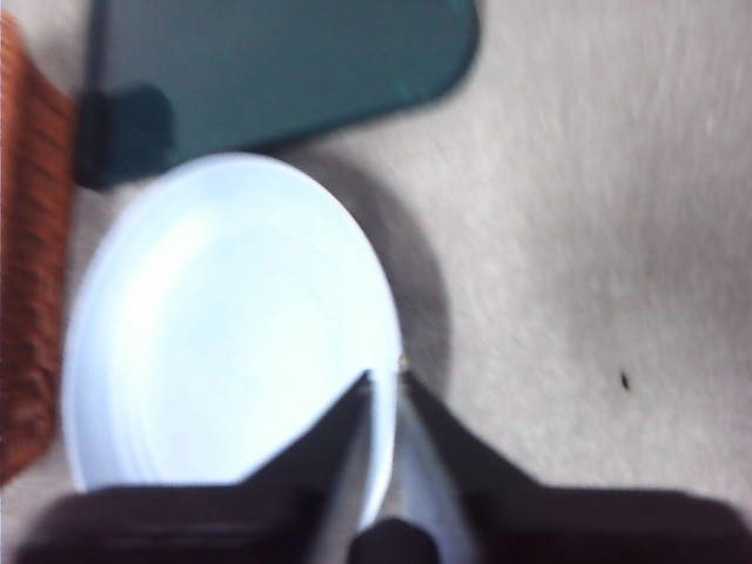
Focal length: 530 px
the pale blue plate at pixel 210,340 camera depth: 26 cm
the pale blue plate at pixel 210,340 L/R: left
